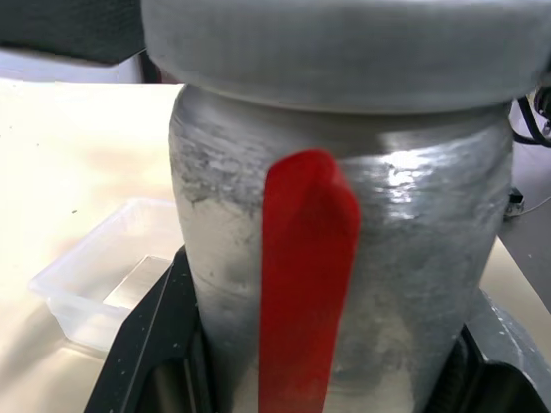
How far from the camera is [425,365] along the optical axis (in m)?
0.059

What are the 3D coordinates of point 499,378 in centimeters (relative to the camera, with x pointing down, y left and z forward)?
(2.6, -3.4, 5.8)

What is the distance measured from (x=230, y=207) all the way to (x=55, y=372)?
215 mm

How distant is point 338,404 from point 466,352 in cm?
2.2

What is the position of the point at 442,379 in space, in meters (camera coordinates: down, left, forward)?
(0.029, -0.028, 0.064)

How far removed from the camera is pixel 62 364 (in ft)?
0.711

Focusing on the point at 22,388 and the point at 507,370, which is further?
the point at 22,388

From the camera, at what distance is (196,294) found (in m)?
0.064

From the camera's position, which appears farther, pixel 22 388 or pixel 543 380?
pixel 22 388

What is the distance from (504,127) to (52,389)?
237 mm

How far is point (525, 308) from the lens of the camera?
254mm

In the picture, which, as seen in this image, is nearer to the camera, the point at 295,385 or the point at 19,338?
the point at 295,385

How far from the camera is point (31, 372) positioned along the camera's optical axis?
0.213 m

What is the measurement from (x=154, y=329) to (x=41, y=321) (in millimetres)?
226

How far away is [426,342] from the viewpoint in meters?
0.057

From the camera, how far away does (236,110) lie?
0.179ft

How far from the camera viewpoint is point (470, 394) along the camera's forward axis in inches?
2.36

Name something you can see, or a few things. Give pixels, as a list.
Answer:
- low-walled clear plastic box (110, 291)
